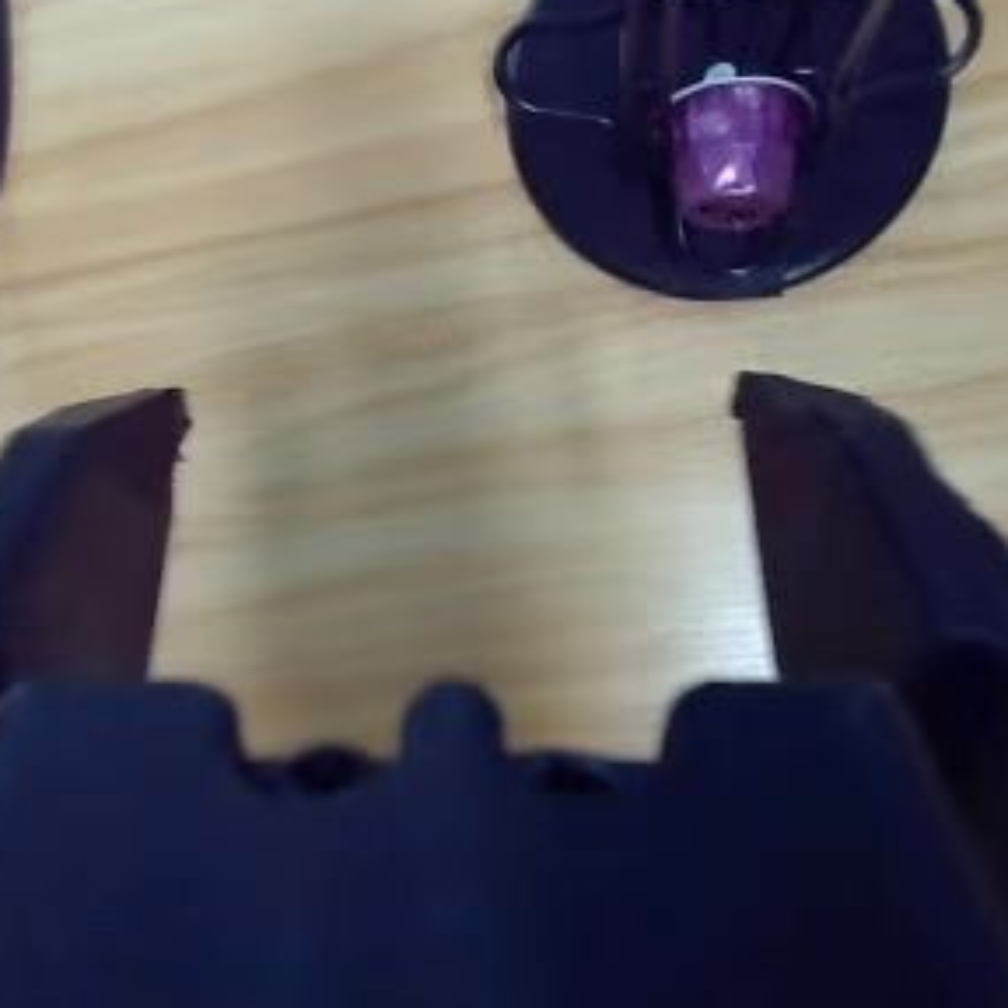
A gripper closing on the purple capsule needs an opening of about 2.7 centimeters.
